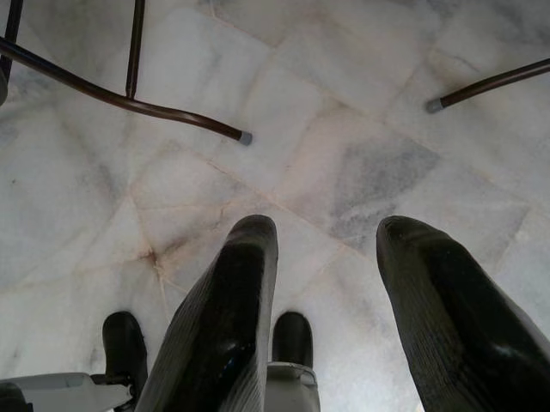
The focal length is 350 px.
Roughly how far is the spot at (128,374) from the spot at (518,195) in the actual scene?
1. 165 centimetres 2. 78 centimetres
2
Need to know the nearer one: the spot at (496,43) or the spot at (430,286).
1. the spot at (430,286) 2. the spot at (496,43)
1
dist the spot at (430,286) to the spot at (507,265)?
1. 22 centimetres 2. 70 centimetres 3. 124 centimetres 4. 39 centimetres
2
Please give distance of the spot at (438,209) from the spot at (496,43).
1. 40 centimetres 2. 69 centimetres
1
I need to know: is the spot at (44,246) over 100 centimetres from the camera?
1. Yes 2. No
2
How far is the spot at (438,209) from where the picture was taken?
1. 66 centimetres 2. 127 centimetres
1
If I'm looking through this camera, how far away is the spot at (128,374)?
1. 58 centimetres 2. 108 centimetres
1
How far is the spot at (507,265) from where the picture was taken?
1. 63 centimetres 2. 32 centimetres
1
